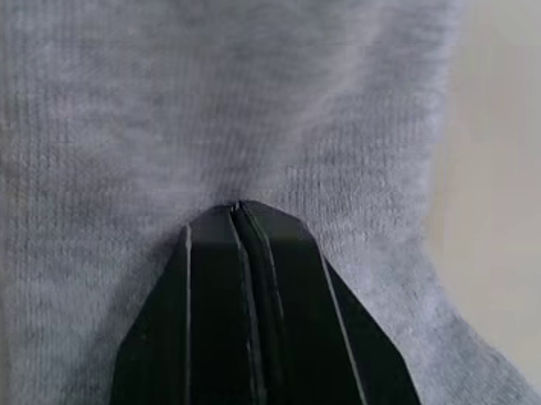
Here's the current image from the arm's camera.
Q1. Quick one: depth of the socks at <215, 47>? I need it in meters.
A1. roughly 0.086 meters

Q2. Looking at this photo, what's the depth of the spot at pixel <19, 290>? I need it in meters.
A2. roughly 0.076 meters

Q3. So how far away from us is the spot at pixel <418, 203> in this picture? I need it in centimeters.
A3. roughly 10.9 centimeters

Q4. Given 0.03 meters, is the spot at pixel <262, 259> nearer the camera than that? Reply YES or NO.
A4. NO

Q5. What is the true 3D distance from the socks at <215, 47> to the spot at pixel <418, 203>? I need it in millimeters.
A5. roughly 47 millimeters

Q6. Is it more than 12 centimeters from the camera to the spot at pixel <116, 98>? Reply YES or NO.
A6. NO

